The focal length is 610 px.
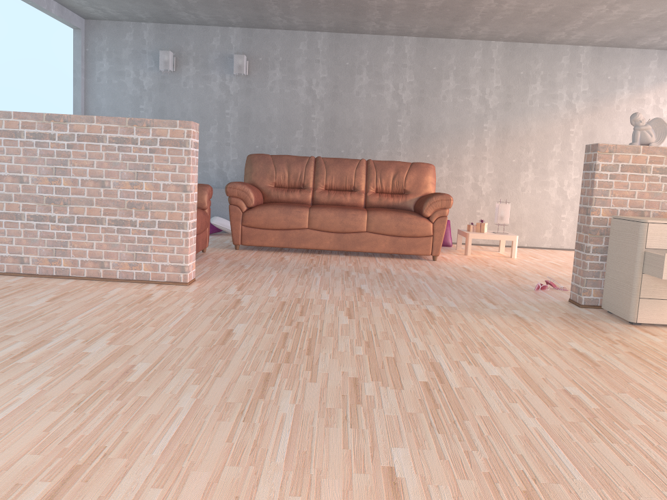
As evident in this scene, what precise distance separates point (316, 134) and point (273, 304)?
14.0 ft

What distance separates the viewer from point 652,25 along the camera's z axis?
6228 mm

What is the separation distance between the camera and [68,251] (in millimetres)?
3937

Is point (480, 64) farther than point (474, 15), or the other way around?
point (480, 64)

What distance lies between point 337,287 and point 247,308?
93 cm

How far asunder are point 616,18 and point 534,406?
5304 mm

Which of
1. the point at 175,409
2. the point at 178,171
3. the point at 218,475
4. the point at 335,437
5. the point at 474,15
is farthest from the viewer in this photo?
the point at 474,15

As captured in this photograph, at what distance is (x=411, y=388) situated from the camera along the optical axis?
224 cm

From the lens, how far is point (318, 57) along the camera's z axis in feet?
24.0

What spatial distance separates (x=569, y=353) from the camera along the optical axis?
2.83 metres

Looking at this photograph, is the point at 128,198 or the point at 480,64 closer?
the point at 128,198

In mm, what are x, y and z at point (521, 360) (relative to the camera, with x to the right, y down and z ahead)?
(830, 487, 2674)

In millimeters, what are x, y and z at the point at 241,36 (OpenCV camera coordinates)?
(-1107, -2571, 7298)

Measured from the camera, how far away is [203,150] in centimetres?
746

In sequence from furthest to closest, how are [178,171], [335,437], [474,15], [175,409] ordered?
[474,15]
[178,171]
[175,409]
[335,437]

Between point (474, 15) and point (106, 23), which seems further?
point (106, 23)

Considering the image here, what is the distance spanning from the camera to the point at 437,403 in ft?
6.88

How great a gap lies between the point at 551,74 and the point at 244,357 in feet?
20.4

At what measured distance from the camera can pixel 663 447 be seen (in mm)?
1835

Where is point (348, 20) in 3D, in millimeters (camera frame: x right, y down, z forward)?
(162, -2532, 6696)

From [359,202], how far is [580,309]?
293 centimetres

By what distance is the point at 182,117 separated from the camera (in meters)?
7.42

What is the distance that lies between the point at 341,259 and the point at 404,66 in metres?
3.00
